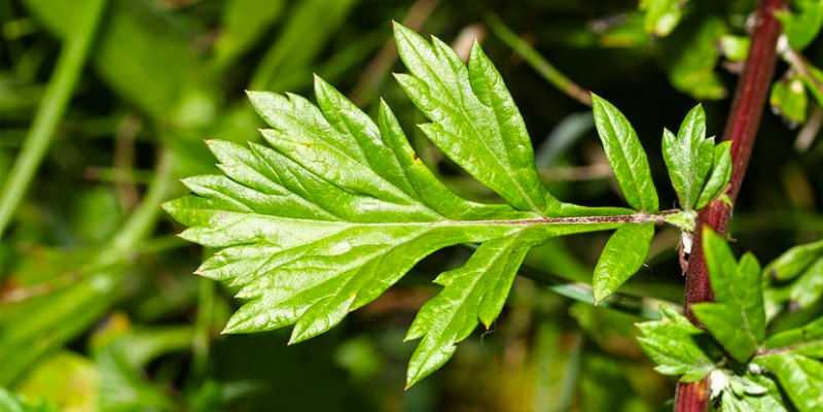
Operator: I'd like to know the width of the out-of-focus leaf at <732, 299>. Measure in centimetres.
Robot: 1.1cm
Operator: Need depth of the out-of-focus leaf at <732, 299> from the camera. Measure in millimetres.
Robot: 212mm
